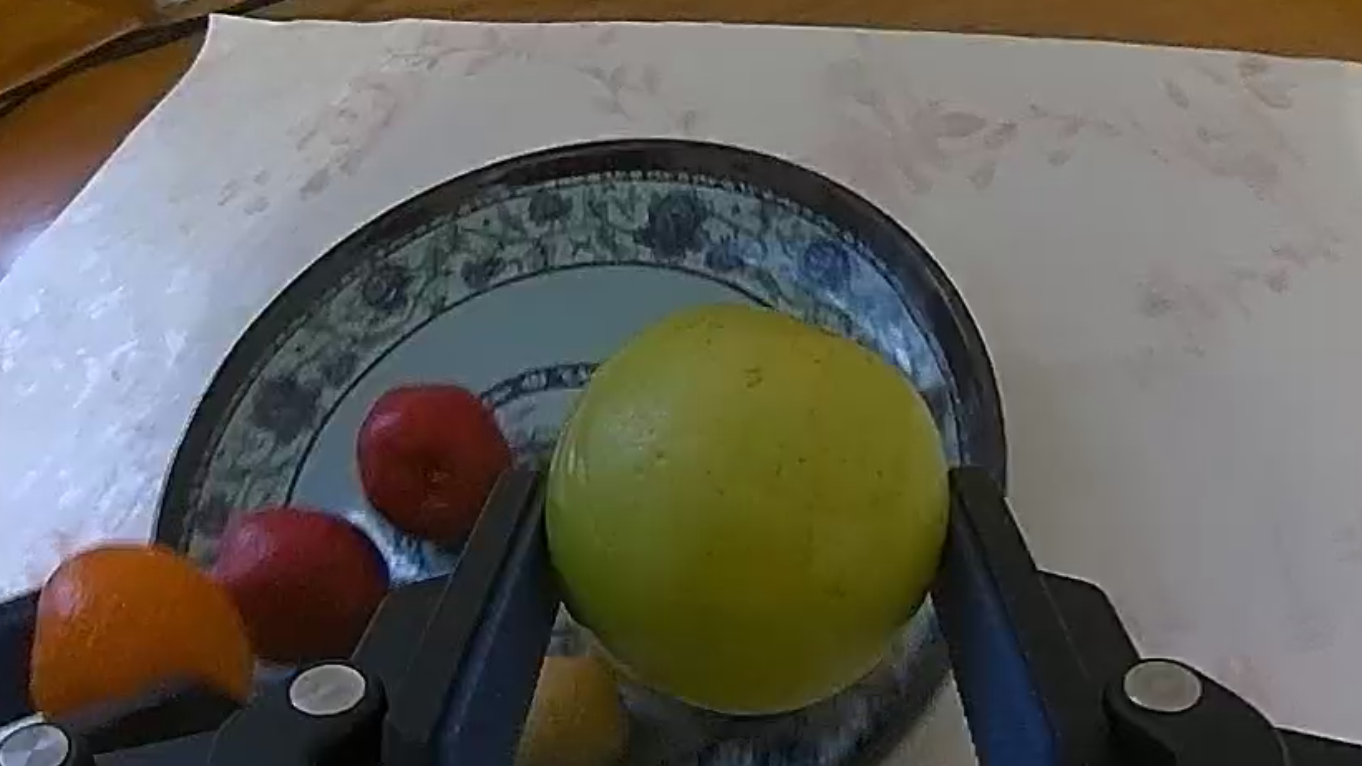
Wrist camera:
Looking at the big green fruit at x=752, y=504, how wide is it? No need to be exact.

42 mm

